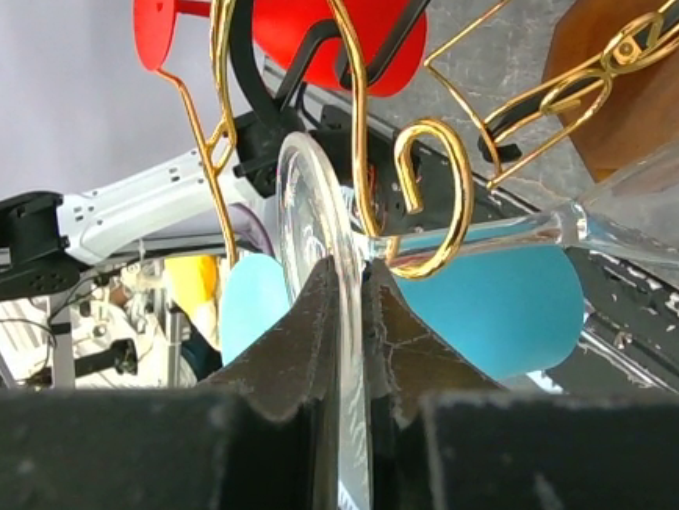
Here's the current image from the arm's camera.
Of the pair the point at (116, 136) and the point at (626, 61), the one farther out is the point at (116, 136).
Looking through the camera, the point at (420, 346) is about 9 centimeters away.
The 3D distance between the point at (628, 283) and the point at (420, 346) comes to 36 centimeters.
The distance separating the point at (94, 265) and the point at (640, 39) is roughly 53 centimeters.
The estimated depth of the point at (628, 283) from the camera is 41 centimeters.
